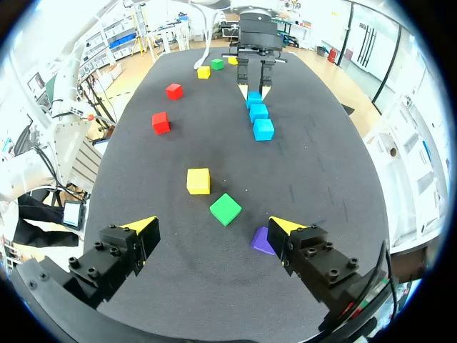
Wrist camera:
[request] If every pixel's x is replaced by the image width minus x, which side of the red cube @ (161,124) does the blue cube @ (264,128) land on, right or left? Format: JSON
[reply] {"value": "left"}
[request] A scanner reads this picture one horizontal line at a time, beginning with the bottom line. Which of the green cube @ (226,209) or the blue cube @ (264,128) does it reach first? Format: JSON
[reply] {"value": "the green cube"}
